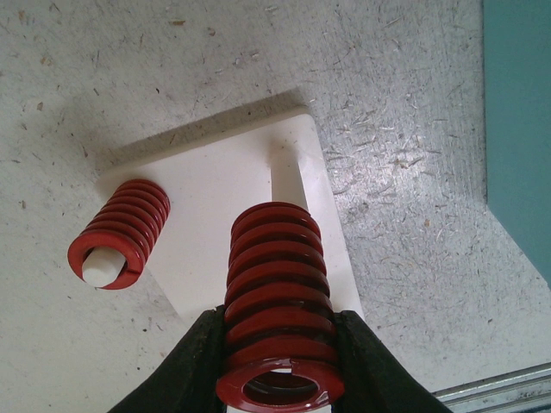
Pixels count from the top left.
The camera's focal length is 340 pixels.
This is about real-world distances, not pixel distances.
[INFO] line length the spot at [430, 183] to the spot at [265, 79]: 4.4 inches
[INFO] the spot at [20, 340] depth from viewpoint: 10.1 inches
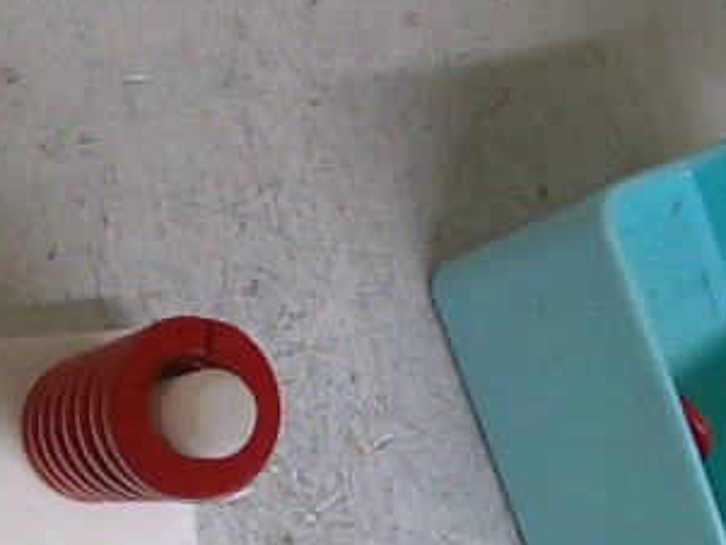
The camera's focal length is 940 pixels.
[INFO] line length the spot at [473, 321] to the spot at [109, 300]: 3.8 inches
[INFO] the spot at [109, 300] depth from viewpoint: 8.3 inches
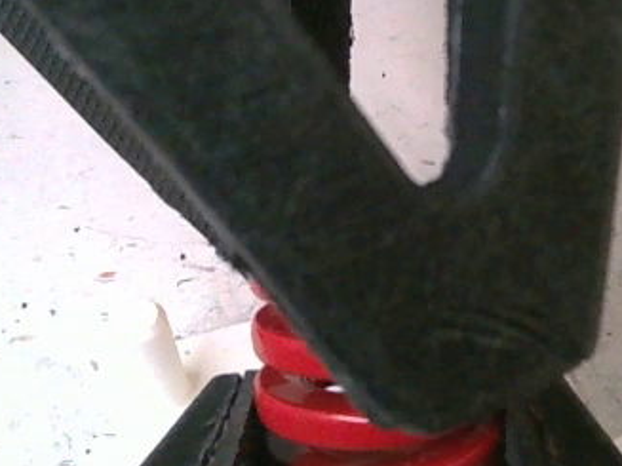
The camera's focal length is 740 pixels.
[INFO] line length the spot at [134, 314] to the spot at [516, 272]: 7.1 inches
[INFO] the spot at [54, 231] depth from viewpoint: 12.6 inches
